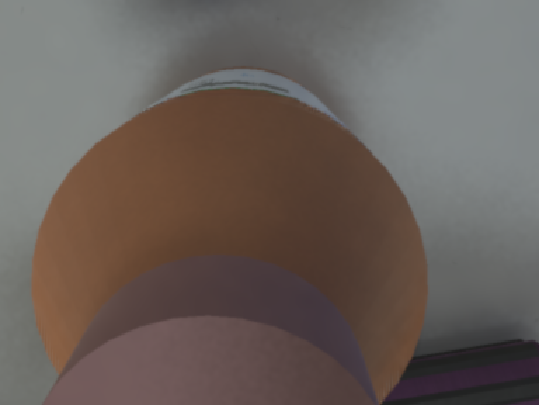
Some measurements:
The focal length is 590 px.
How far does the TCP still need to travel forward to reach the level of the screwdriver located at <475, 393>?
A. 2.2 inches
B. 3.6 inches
A. 2.2 inches

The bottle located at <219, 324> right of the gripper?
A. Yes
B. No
B. No

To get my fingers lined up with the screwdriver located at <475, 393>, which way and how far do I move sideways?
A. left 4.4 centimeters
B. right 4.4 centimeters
B. right 4.4 centimeters

